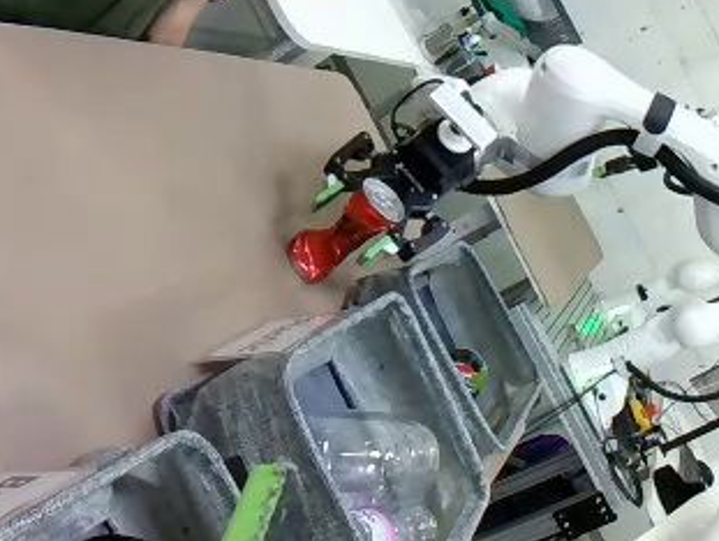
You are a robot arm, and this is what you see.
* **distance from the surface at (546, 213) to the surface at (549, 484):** 82.4 centimetres
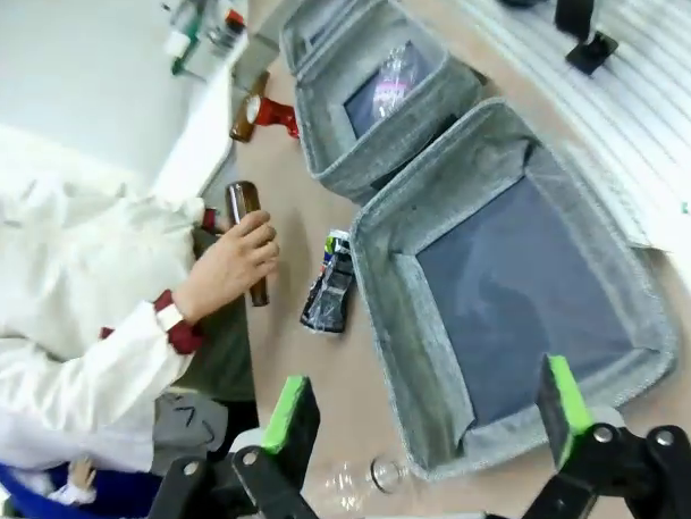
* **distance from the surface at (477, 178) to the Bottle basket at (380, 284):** 15.1 centimetres
